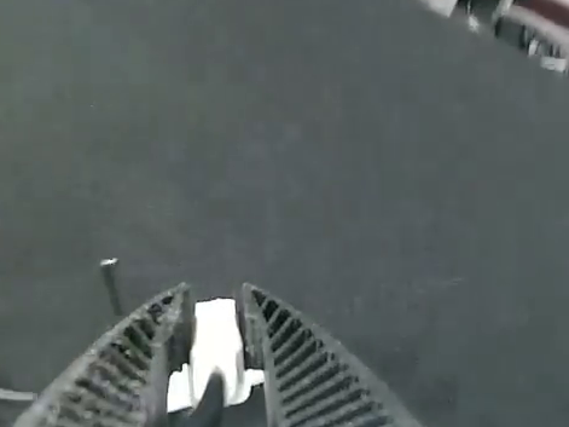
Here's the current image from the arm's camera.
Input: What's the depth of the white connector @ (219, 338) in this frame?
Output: 122 mm
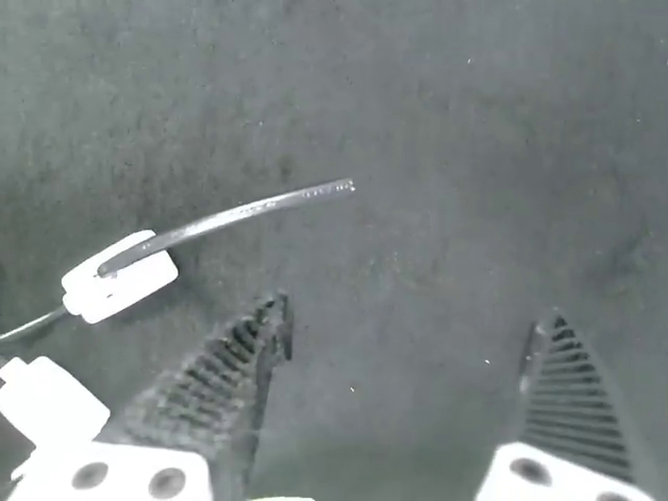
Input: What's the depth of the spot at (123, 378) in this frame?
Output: 259 mm
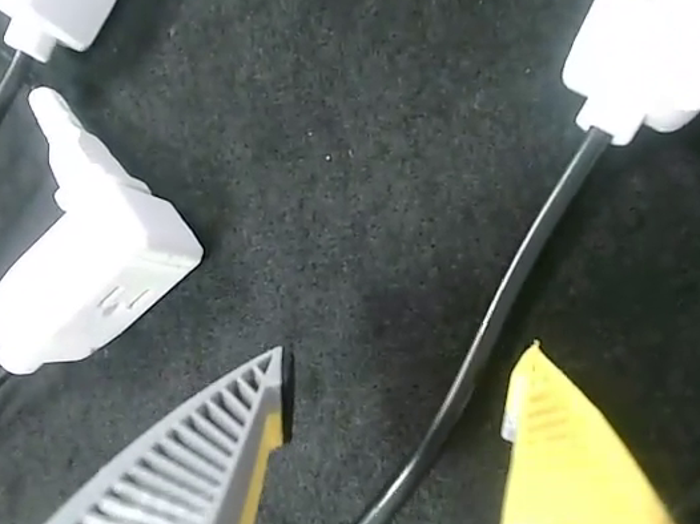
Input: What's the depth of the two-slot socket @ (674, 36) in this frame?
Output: 116 mm
